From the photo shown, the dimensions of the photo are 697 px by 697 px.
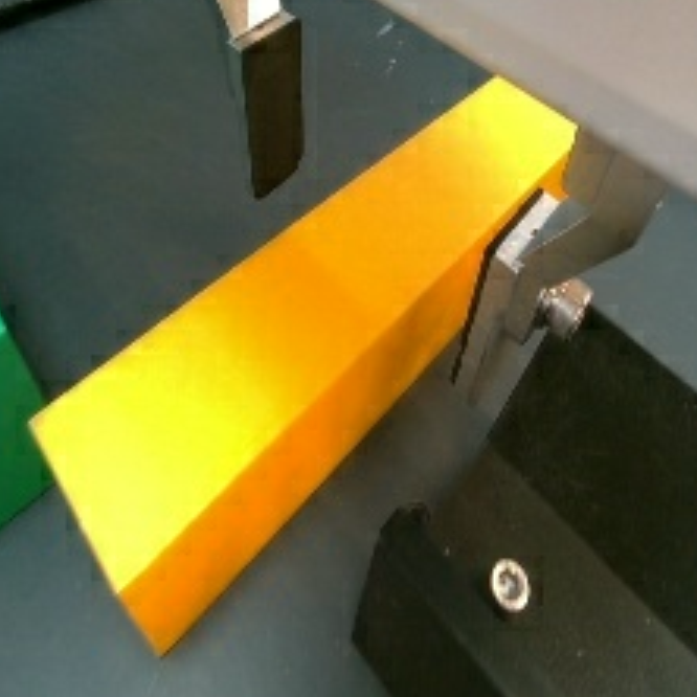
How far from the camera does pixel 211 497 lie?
0.096m

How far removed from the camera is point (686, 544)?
122 millimetres

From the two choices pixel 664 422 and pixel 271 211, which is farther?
pixel 271 211

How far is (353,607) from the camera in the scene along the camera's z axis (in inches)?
4.96

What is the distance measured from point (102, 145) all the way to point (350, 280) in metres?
0.140

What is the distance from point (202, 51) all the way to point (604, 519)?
0.777 feet

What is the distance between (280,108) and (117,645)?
118mm

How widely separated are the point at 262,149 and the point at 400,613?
4.14 inches

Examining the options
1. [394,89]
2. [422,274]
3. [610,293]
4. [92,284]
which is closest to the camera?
[422,274]

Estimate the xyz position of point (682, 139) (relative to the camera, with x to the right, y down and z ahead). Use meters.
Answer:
(0.034, -0.016, 0.051)

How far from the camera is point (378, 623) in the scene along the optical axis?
0.334ft

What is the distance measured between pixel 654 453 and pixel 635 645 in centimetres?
3.6

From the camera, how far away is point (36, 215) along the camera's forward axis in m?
0.182

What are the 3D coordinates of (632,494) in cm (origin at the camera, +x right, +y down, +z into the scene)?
(7.3, 2.8, 12.7)

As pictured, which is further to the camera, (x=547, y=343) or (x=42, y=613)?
(x=547, y=343)

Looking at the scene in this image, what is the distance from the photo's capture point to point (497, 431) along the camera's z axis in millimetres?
144

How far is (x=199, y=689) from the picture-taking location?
113 millimetres

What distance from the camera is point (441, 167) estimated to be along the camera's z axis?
156 millimetres

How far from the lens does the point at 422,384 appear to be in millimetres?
162

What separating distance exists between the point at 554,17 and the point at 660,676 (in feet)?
0.392

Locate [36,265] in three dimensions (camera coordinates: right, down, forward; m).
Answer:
(-0.111, -0.022, 0.170)

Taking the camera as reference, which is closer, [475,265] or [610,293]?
[475,265]

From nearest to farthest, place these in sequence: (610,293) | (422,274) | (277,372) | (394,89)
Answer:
(277,372), (422,274), (610,293), (394,89)
